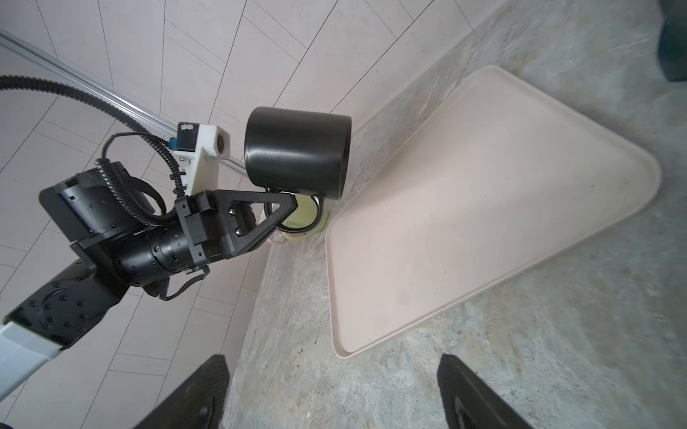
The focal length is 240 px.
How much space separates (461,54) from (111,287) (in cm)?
57.4

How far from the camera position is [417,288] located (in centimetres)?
30.8

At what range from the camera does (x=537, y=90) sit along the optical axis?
0.857 ft

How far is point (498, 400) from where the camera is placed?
6.8cm

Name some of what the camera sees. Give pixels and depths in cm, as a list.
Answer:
- mug (297,152): 23.8 cm

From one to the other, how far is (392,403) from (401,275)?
144 mm

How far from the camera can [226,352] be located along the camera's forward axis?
2.528ft

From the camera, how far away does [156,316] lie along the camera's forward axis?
2.259 feet

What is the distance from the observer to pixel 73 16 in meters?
0.540

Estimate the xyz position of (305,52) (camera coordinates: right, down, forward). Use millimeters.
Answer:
(-54, -360, 514)

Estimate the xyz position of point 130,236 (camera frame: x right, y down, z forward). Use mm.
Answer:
(-216, 4, 259)

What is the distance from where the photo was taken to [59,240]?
2.003 feet

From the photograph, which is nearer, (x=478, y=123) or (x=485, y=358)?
(x=485, y=358)

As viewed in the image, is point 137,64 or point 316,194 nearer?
point 316,194

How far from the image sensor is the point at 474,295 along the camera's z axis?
241 mm

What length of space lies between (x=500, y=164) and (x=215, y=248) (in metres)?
0.326

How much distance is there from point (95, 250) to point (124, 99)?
0.734 meters

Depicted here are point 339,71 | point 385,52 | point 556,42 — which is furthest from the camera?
point 339,71
